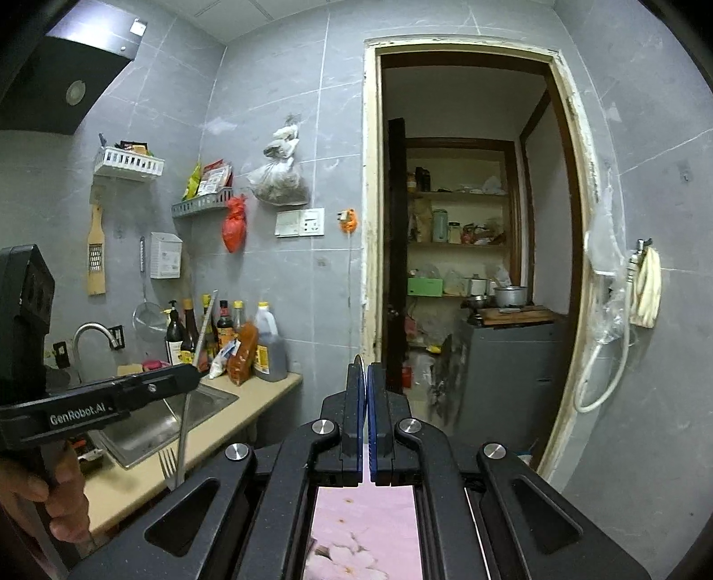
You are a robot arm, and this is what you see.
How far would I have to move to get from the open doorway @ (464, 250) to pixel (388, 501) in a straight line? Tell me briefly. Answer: ~6.2 feet
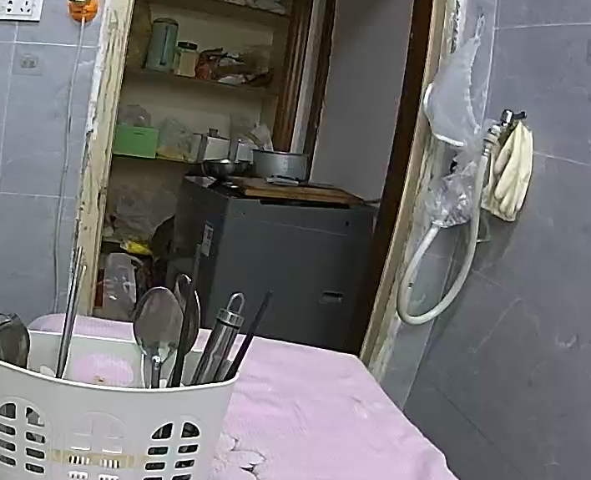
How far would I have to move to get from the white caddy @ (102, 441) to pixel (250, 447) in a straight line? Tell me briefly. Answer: ~0.7 feet
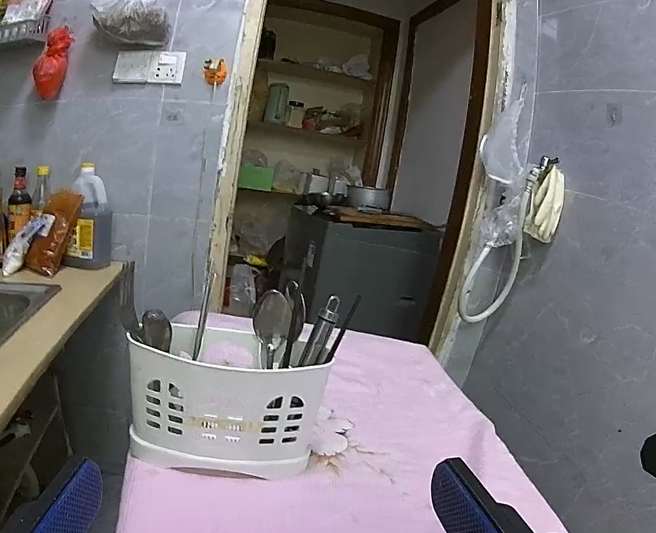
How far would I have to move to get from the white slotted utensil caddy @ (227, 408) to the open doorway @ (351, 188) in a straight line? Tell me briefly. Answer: ~5.0 feet
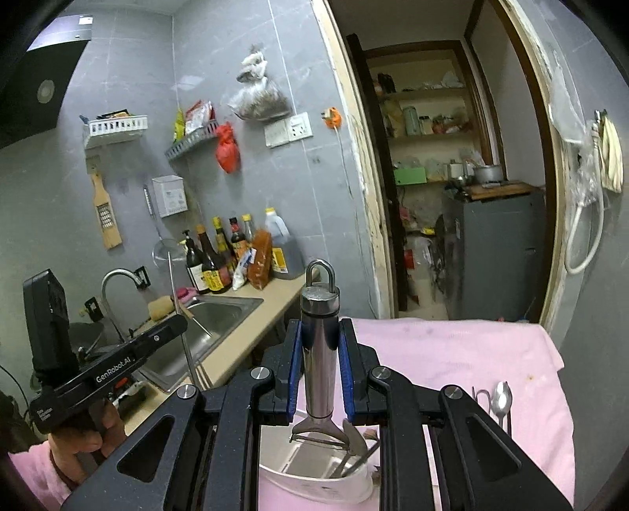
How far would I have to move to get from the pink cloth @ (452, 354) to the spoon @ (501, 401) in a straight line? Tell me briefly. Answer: ~0.5 feet
